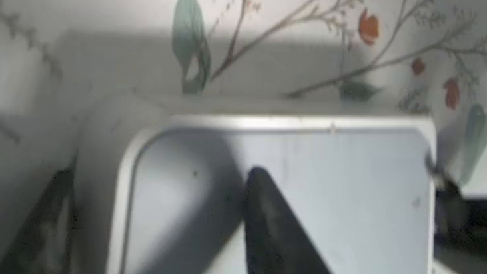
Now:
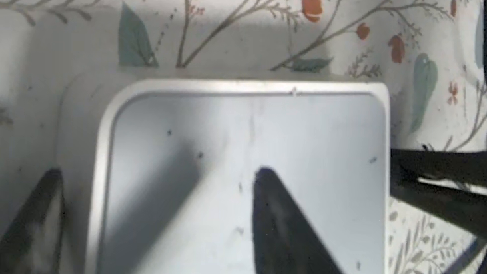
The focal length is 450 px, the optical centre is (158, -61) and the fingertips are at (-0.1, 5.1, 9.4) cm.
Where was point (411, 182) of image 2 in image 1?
[452, 241]
